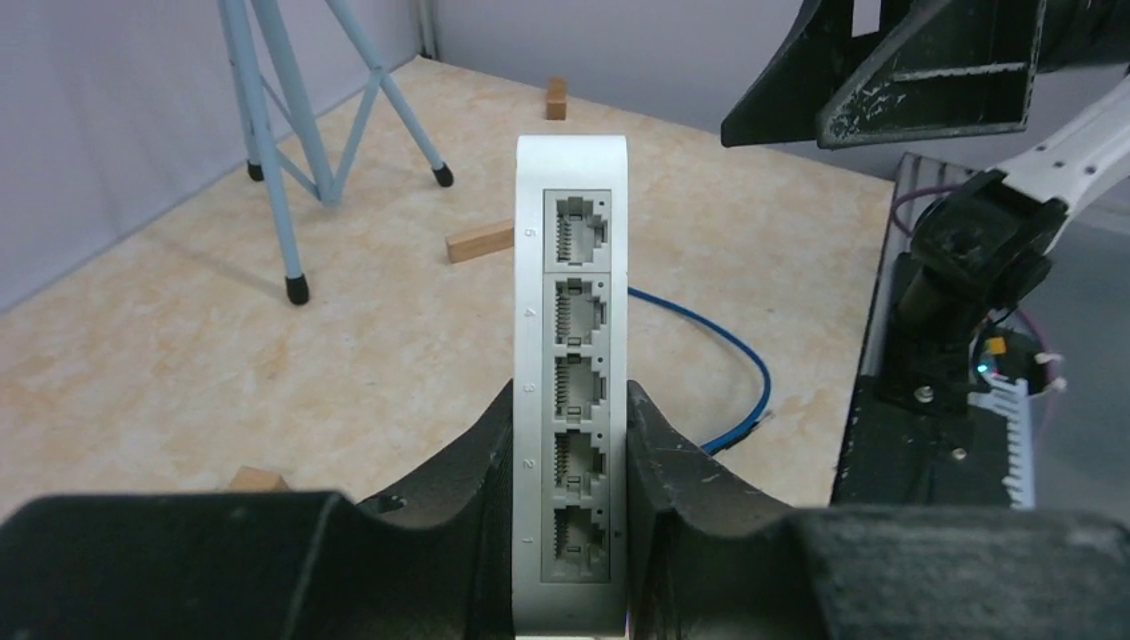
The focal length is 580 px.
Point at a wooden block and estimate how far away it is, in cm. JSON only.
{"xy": [248, 476], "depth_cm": 38.3}
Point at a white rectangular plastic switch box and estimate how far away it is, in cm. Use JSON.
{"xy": [570, 190], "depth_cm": 11.2}
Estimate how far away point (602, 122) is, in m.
0.767
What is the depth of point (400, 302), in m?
0.537
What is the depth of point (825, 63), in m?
0.292
